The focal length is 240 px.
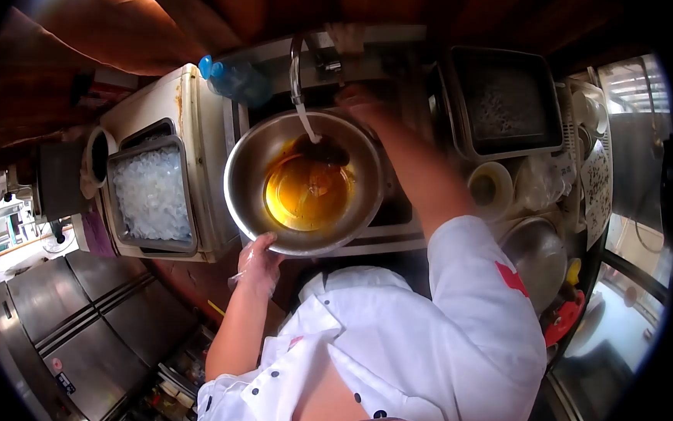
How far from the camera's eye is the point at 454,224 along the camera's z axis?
0.283 meters

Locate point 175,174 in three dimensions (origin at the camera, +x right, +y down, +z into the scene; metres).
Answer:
(-0.396, -0.084, 0.479)

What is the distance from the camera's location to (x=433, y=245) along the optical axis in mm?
303

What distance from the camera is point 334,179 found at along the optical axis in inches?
26.96

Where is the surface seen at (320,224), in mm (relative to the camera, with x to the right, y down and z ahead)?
(-45, 37, 644)

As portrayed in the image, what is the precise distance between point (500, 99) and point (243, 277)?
745 millimetres

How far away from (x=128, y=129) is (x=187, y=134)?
252 millimetres

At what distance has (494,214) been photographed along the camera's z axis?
564 mm

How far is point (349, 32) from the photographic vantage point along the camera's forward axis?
0.432 m

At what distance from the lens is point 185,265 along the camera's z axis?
1.698 m

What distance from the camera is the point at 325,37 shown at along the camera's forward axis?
0.455m

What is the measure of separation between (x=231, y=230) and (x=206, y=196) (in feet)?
0.493

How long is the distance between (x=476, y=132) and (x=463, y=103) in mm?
88

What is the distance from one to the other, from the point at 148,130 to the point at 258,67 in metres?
0.374

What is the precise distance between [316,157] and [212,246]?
40.9cm

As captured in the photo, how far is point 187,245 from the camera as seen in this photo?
0.519 m

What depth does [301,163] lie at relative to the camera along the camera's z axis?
2.286 feet

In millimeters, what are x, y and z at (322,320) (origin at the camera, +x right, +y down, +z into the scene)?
(-22, 192, 380)
